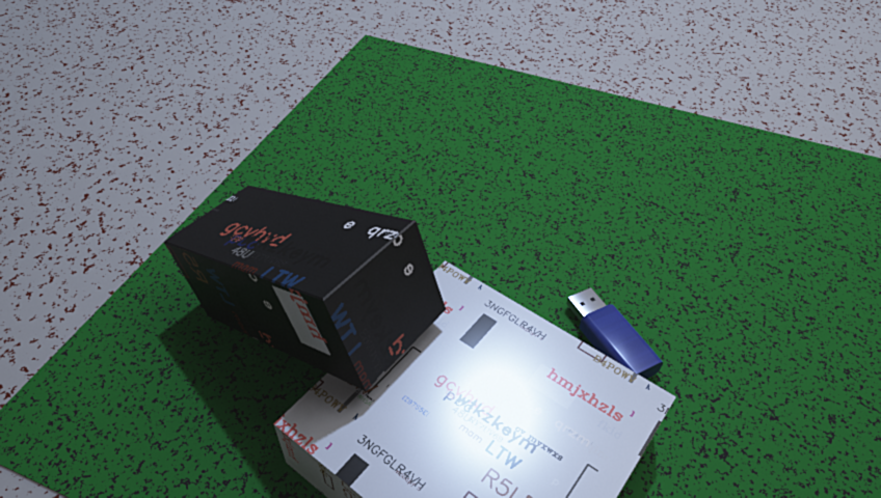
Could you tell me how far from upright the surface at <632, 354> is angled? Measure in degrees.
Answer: approximately 90 deg
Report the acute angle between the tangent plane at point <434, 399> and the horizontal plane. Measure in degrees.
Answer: approximately 0 deg
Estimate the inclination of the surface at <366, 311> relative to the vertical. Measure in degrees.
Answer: approximately 21 deg
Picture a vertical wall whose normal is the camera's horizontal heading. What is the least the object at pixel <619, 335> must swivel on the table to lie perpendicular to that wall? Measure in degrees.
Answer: approximately 29 deg
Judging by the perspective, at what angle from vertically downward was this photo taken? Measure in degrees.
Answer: approximately 43 deg
